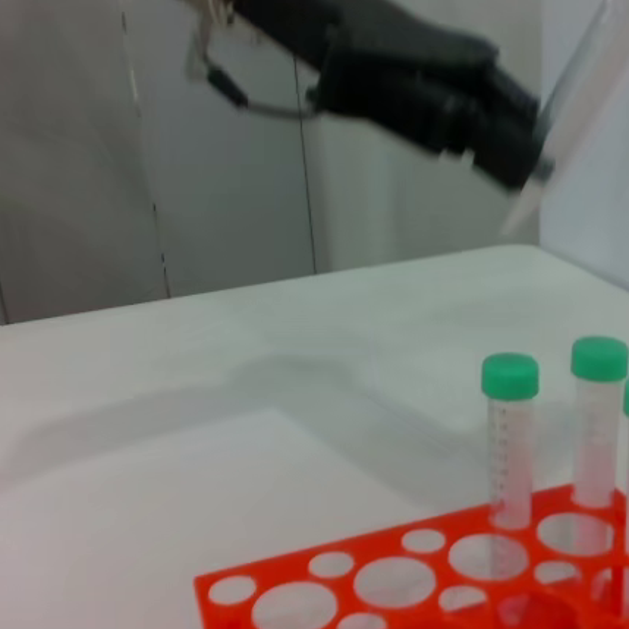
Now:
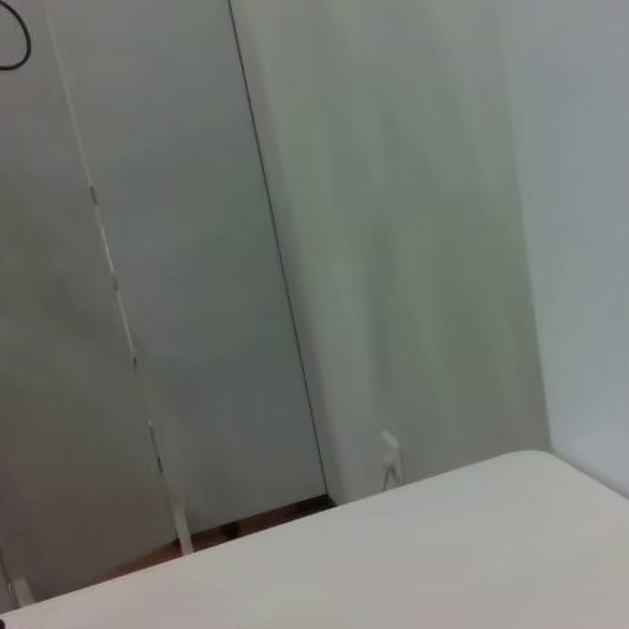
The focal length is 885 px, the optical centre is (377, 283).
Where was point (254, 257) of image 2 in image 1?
[271, 93]
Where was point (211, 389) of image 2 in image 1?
[220, 215]
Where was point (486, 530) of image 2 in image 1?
[467, 286]
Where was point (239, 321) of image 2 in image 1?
[251, 154]
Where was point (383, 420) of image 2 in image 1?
[379, 248]
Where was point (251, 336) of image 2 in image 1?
[261, 170]
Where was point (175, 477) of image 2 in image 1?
[179, 293]
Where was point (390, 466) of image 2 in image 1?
hidden
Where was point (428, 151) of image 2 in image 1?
out of view
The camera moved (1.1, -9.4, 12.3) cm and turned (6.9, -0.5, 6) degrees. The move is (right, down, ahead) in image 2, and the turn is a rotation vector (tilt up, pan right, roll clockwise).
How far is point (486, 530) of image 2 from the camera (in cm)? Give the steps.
Match in image 1: (467, 286)
Lens distortion: small
Without the rotation = (467, 286) rotated by (-6.9, 0.5, -6) degrees = (481, 383)
Disparity in y = 383 − 530 = -147 px
Pixels from centre = 383 − 283 = 100 px
Depth = (focal length × move down − pixels from centre × move ahead) / disparity = (885 × (-9.4) − 100 × 12.3) / (-147) = (-8319 − 1230) / (-147) = -9549 / (-147) = 65.0 cm
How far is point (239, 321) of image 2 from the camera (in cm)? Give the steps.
Match in image 1: (251, 154)
Lens distortion: small
Without the rotation = (251, 154) rotated by (-6.9, 0.5, -6) degrees = (253, 275)
Disparity in y = 275 − 321 = -46 px
Pixels from centre = 275 − 283 = -8 px
Depth = (focal length × move down − pixels from centre × move ahead) / disparity = (885 × (-9.4) − (-8) × 12.3) / (-46) = (-8319 − (-98.4)) / (-46) = -8220.6 / (-46) = 178.7 cm
